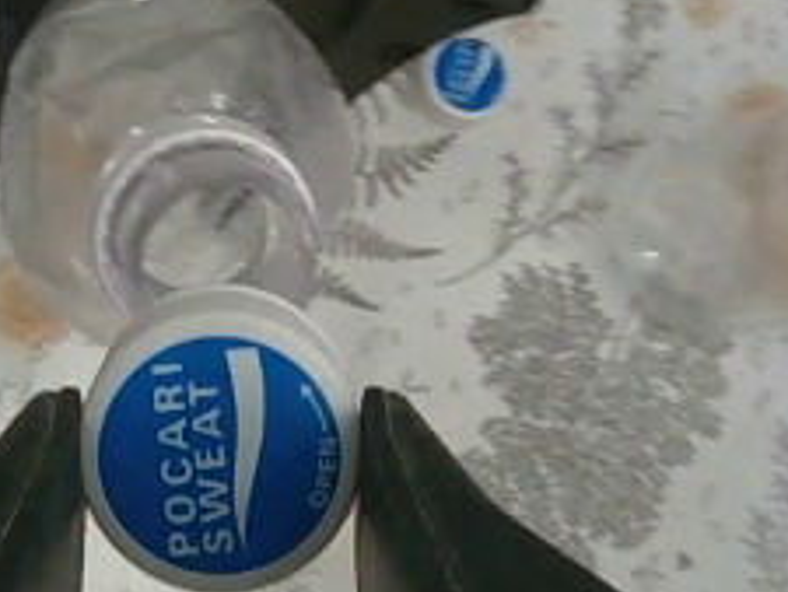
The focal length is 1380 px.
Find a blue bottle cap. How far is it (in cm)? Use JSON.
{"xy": [218, 418], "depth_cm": 13.4}
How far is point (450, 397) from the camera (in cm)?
43.8
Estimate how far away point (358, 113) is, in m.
0.447
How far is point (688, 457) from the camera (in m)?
0.449
